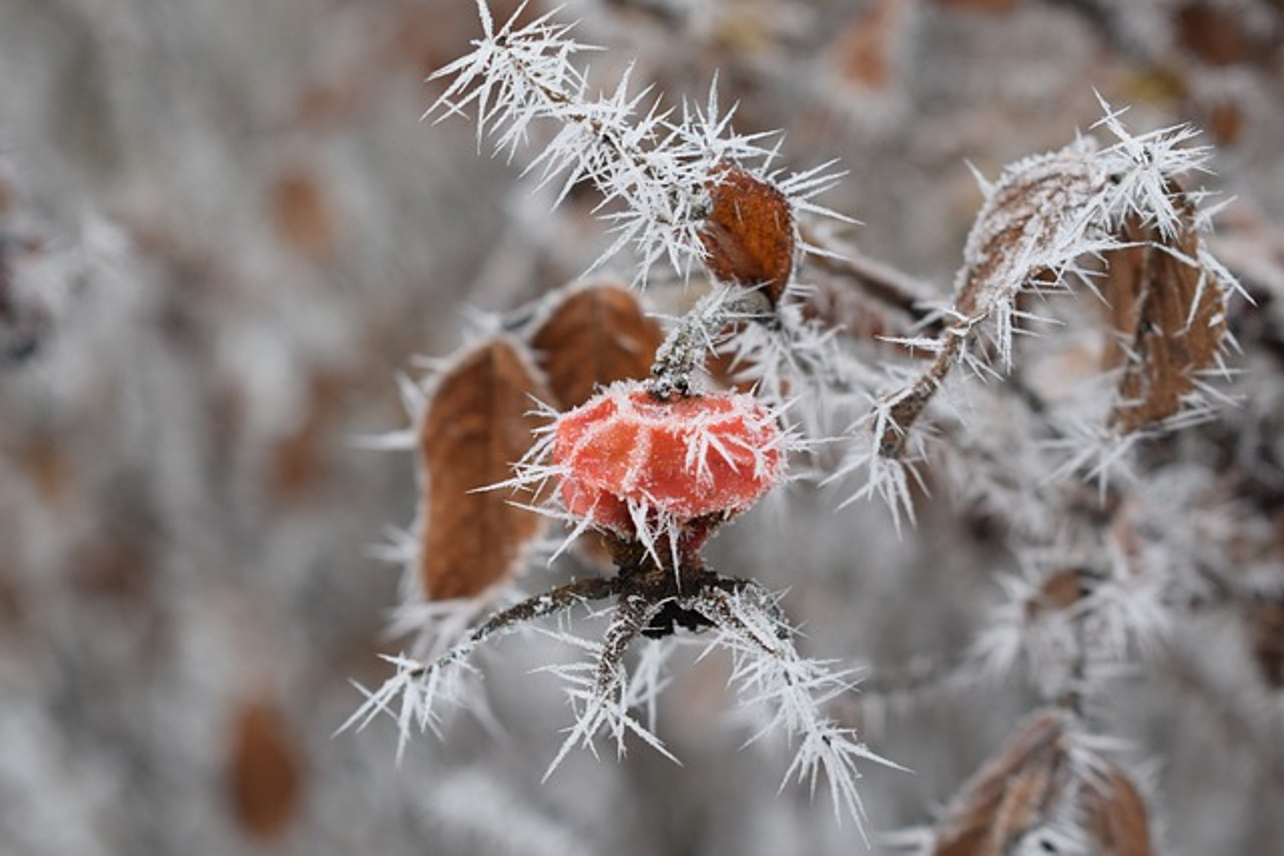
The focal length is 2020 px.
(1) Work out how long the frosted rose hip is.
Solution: 19mm.
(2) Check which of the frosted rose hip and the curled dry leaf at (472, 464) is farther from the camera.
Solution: The curled dry leaf.
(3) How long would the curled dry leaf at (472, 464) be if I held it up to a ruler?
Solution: 28mm.
